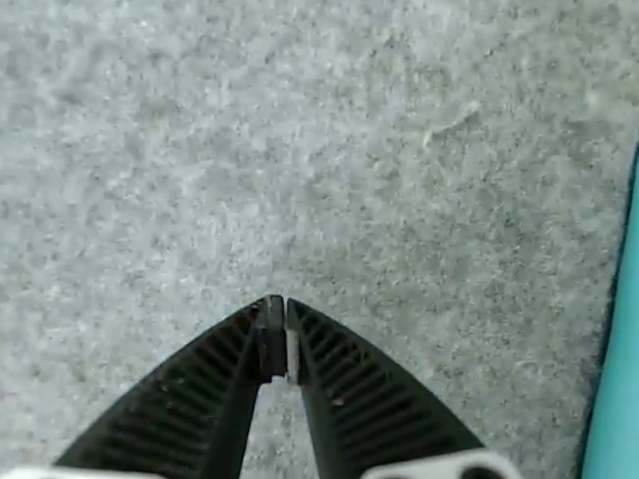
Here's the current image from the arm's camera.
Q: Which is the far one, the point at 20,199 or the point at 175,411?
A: the point at 20,199
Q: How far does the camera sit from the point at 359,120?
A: approximately 16.1 cm
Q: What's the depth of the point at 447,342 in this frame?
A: approximately 17.0 cm
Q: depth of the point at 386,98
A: approximately 16.2 cm
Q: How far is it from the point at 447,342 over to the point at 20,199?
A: approximately 13.3 cm
